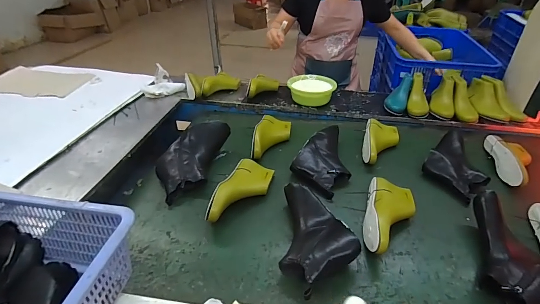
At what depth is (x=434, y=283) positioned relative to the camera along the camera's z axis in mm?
594

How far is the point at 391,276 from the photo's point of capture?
24.07 inches

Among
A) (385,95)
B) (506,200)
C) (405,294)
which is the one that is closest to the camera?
(405,294)

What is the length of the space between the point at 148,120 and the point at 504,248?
1102mm

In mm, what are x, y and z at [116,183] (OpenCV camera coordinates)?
(-607, 121, 1256)

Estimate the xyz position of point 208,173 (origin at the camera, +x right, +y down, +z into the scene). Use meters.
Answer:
(-0.170, 0.058, 0.864)

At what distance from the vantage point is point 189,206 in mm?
803

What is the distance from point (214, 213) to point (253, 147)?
0.862ft

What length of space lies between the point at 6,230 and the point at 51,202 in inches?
3.00

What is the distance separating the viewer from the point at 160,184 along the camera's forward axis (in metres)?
0.88

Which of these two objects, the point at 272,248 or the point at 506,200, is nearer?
the point at 272,248

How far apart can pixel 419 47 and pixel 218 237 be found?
4.045 ft

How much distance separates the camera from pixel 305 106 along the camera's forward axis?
1.15 m

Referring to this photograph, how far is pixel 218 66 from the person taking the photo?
4.520 ft

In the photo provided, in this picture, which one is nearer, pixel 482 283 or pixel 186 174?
pixel 482 283

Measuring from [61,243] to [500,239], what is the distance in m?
0.88

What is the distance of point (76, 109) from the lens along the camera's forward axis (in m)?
1.12

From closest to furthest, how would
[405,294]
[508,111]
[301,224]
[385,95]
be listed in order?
[405,294] < [301,224] < [508,111] < [385,95]

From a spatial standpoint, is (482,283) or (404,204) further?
(404,204)

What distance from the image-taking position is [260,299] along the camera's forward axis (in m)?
0.60

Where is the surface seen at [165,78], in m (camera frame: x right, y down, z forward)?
(-0.424, -0.304, 1.248)

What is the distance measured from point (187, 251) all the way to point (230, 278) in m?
0.12

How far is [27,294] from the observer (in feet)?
1.71
